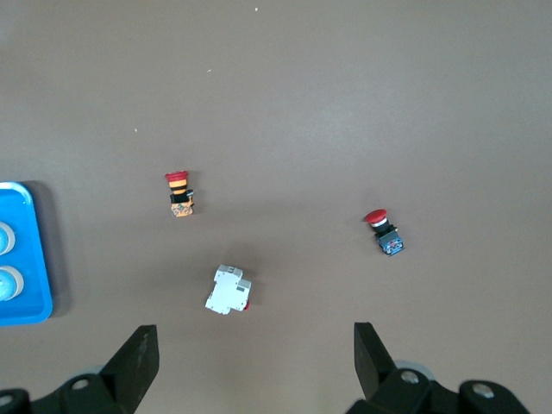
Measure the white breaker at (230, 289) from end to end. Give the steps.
Real size ~ 8.4 cm
Edge pixels: (223, 314), (237, 268)
Apparent size = sqrt((237 - 223)**2 + (314 - 268)**2) = 48 px
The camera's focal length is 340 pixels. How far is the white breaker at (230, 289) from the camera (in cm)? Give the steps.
Depth = focal length * real size / apparent size = 340 * 8.4 / 48 = 59.5 cm
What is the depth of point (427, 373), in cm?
63.9
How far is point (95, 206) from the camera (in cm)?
61.1
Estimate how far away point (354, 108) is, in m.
0.573
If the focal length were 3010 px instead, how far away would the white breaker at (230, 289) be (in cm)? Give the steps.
Depth = focal length * real size / apparent size = 3010 * 8.4 / 48 = 526.8 cm
